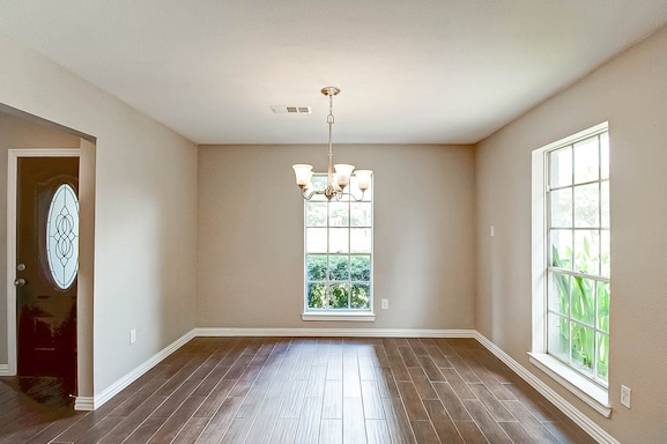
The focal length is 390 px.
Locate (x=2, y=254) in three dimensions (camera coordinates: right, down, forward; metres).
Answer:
(-3.09, 0.31, 3.49)

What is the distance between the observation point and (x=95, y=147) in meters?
2.98

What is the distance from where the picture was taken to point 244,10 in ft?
6.20

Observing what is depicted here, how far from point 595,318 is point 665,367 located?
30.4 inches

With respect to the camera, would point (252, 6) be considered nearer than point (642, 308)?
Yes

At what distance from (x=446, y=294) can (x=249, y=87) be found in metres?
3.57

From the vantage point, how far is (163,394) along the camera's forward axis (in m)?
3.19

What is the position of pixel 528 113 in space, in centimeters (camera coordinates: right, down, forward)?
(179, -99, 362)

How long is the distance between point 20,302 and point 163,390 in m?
1.65

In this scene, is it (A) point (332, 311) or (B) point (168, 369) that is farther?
(A) point (332, 311)

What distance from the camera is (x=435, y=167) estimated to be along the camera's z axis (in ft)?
16.7

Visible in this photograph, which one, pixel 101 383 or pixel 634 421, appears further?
pixel 101 383

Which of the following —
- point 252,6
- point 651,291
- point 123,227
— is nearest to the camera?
point 252,6

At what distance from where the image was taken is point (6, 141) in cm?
344

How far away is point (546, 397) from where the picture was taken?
3227 mm

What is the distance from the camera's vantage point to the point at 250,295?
5025 millimetres

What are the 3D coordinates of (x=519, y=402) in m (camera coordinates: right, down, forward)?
(1.48, 1.45, 3.14)

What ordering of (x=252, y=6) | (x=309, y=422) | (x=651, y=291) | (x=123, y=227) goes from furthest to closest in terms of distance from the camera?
(x=123, y=227) > (x=309, y=422) > (x=651, y=291) > (x=252, y=6)

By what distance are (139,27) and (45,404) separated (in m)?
2.93

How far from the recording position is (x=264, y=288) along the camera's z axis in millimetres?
5036

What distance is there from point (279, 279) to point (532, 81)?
11.6 feet

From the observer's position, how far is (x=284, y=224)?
5049 millimetres

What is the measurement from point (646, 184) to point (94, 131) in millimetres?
3715
